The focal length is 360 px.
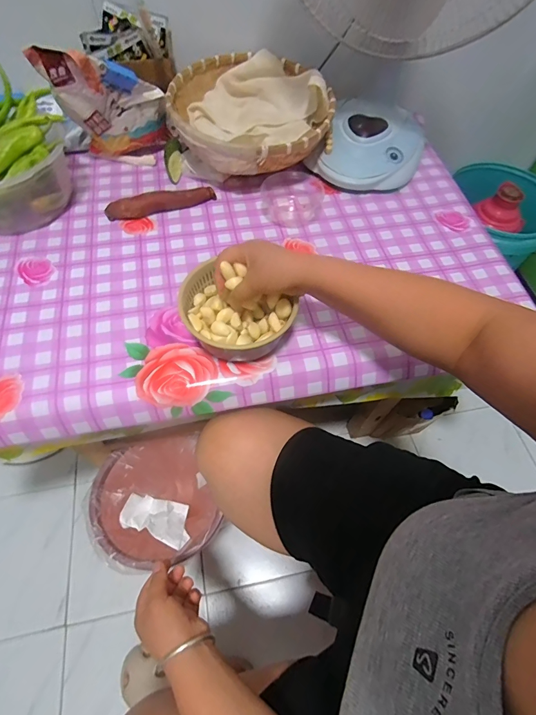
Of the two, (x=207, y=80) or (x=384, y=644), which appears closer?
(x=384, y=644)

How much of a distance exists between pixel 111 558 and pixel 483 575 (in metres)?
0.587

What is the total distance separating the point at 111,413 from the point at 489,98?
1267 mm

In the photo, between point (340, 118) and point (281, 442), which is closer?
point (281, 442)

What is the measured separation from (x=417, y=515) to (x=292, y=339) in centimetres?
28.8

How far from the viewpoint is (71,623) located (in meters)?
0.790

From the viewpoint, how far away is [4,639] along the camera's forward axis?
30.59 inches

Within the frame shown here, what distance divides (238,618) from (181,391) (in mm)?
618

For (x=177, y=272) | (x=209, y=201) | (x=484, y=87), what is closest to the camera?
(x=177, y=272)

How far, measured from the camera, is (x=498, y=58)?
913 mm

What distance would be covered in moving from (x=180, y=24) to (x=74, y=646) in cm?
128.0

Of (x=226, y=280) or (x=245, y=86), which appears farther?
(x=245, y=86)

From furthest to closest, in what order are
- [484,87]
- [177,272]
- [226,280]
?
[484,87]
[177,272]
[226,280]

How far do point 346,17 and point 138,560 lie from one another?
93.1 cm

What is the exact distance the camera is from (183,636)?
15.51 inches

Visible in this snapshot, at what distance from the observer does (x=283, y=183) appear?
704mm

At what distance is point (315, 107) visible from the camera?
0.692 metres

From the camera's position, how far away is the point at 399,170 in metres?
0.705

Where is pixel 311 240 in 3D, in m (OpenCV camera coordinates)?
(0.076, -0.204, 0.637)

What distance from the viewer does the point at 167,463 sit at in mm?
769

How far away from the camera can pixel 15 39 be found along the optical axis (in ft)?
2.235

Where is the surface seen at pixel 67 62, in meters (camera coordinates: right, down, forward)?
(-0.298, -0.440, 0.544)

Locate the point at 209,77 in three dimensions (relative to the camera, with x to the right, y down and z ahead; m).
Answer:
(-0.117, -0.560, 0.730)
